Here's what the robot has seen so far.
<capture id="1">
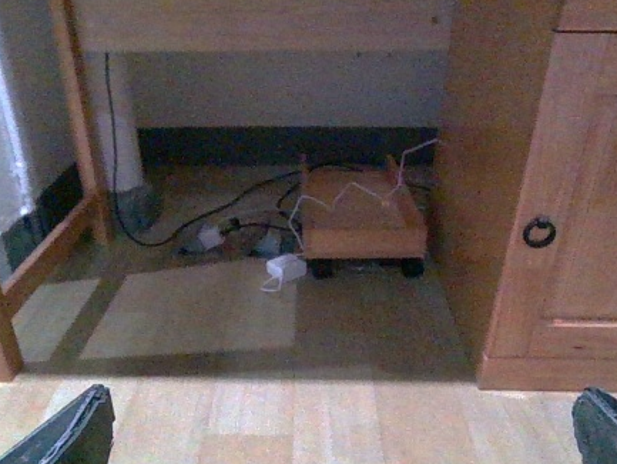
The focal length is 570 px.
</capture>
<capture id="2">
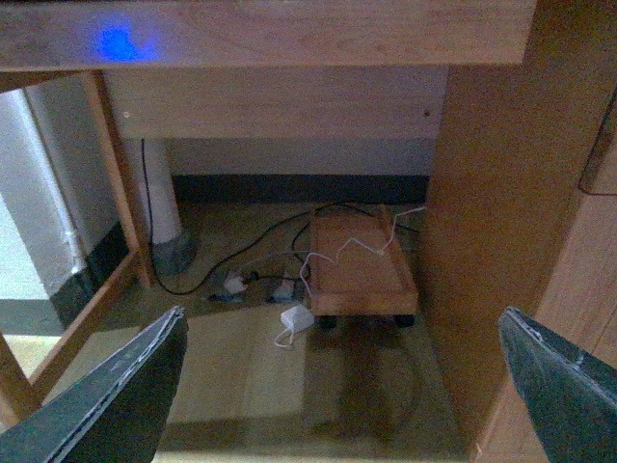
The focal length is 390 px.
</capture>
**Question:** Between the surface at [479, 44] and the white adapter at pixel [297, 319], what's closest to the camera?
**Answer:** the surface at [479, 44]

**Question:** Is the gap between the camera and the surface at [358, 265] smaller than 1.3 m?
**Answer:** yes

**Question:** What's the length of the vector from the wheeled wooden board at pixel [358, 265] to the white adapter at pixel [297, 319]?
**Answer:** 0.226 m

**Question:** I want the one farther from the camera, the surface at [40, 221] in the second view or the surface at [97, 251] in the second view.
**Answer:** the surface at [97, 251] in the second view

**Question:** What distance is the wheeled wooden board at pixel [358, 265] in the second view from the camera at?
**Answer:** 1.015 m

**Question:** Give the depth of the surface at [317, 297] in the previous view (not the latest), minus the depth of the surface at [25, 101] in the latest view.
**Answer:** 0.355 m

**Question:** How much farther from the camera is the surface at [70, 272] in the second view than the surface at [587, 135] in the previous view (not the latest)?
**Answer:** 0.223 m

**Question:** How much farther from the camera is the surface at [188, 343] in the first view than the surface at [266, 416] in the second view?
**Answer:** 0.263 m

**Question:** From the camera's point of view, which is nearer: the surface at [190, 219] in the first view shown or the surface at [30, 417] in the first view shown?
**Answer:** the surface at [30, 417] in the first view shown

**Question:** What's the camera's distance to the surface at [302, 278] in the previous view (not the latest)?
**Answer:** 1.198 m

